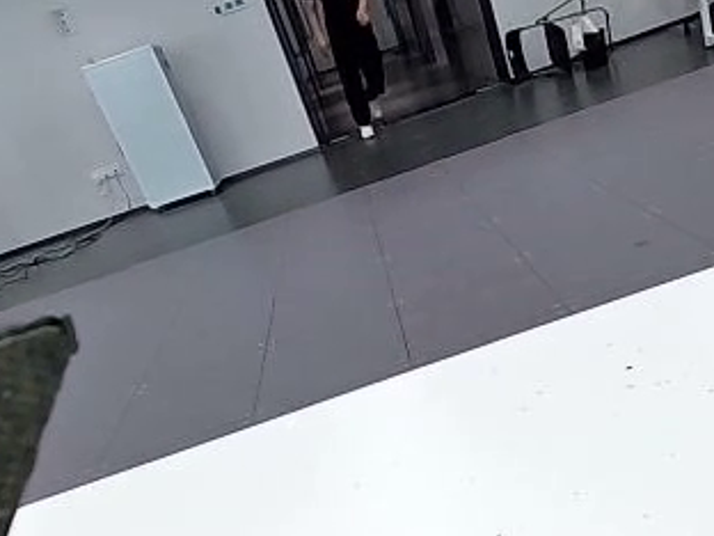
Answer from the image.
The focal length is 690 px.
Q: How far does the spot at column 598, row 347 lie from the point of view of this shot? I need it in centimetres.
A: Approx. 44.4cm
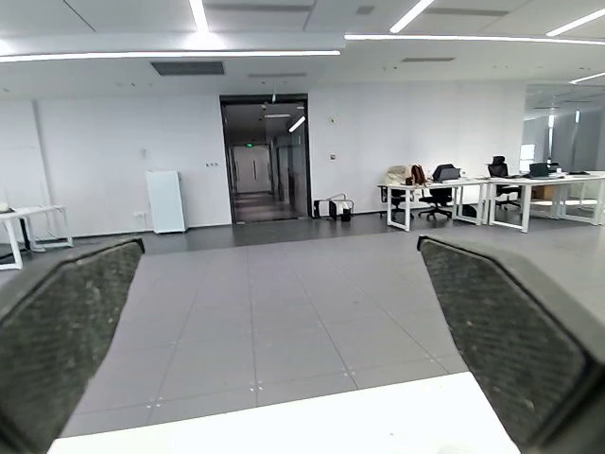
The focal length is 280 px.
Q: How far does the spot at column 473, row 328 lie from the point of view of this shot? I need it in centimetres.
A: Approx. 7.2cm
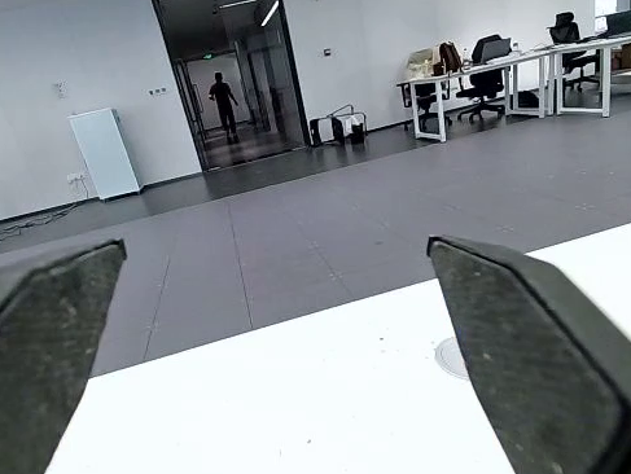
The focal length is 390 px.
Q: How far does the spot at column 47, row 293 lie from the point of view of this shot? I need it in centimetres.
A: Approx. 6.9cm
